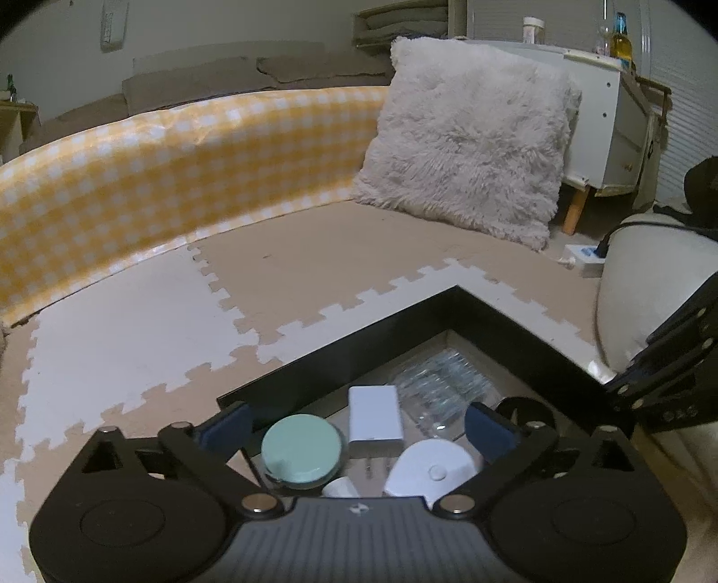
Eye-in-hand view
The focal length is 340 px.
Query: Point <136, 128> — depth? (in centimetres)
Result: 31.9 cm
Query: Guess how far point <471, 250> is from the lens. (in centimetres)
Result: 46.5 cm
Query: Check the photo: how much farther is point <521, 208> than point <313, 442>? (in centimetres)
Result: 27.0 cm
